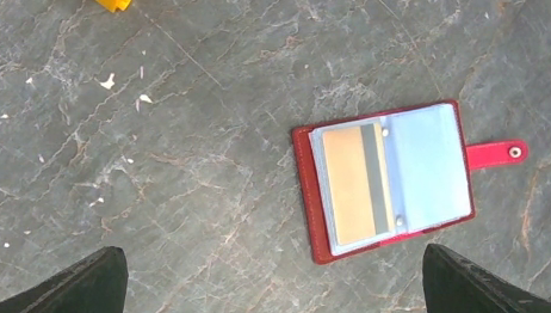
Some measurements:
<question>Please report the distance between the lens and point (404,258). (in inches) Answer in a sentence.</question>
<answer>Seen from the camera, point (404,258) lies at a depth of 16.5 inches.</answer>
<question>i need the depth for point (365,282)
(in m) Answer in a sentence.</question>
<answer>The z-distance from the camera to point (365,282) is 0.404 metres.</answer>
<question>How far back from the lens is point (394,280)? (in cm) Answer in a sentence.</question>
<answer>The distance from the camera to point (394,280) is 41.5 centimetres.</answer>
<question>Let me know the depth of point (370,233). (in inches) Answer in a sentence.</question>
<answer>The range from the camera to point (370,233) is 15.6 inches.</answer>
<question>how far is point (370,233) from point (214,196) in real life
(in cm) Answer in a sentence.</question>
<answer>The distance of point (214,196) from point (370,233) is about 12.6 centimetres.</answer>
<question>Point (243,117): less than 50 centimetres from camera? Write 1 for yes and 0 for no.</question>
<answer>1</answer>
